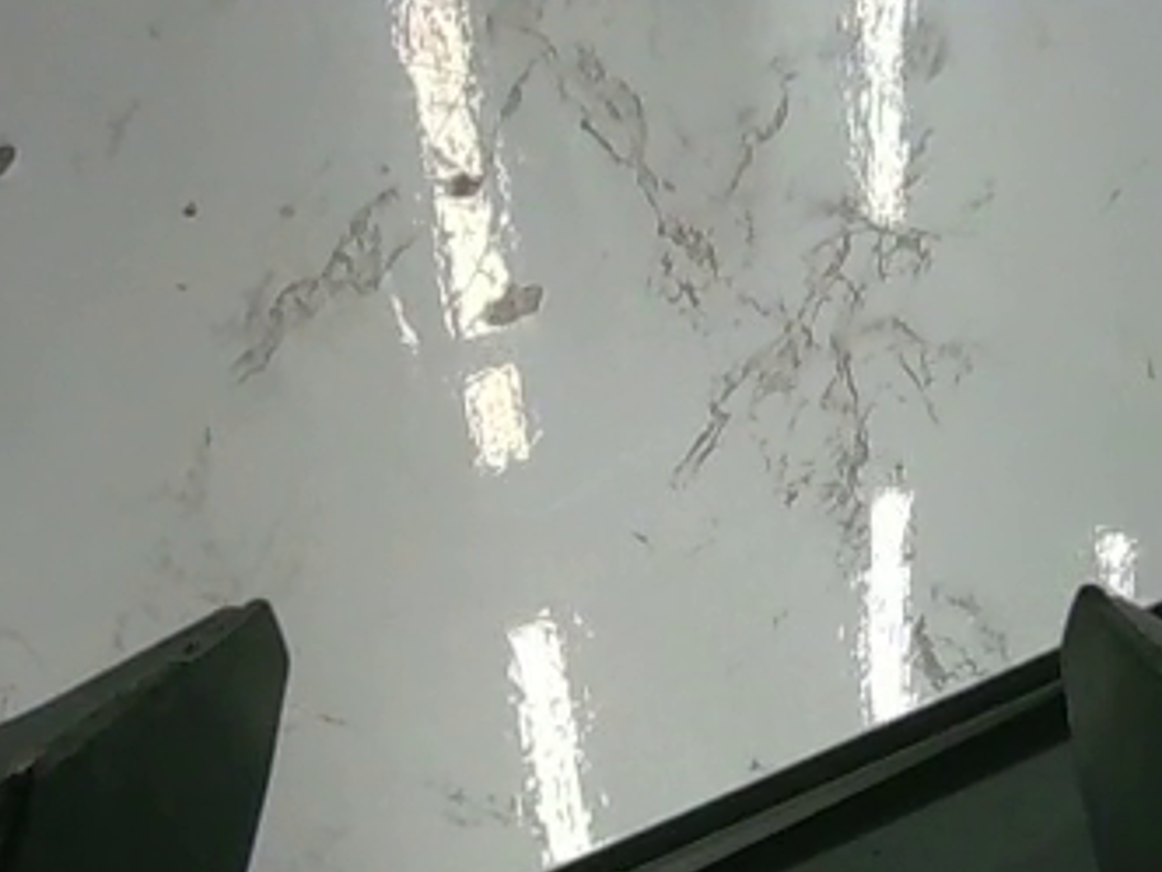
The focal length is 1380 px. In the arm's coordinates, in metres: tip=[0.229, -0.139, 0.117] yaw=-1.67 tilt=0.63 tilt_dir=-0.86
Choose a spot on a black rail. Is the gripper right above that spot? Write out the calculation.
Black rail: pixel (1013, 772)
Spot straight below the gripper: (385, 330)
Gap right in the picture ≈ 0.165 m
Gap up in the picture ≈ -0.160 m
Picture right, in the arm's axes = (cos(yaw), sin(yaw)) = (cos(-1.67), sin(-1.67)) = (-0.099, -0.995)
Picture up, in the arm's axes = (-sin(yaw), cos(yaw)) = (0.995, -0.099)
Move = gap right * picture right + gap up * picture up = 0.165 * (-0.099, -0.995) + (-0.160) * (0.995, -0.099) = (-0.176, -0.148) m
New position = tip + move = (0.229, -0.139) + (-0.176, -0.148) = (0.053, -0.287) m
Length of the move = sqrt((-0.176)^2 + (-0.148)^2) = 0.230 m
Lined up (within 0.02 m)? 0.230 >= 0.02, so no
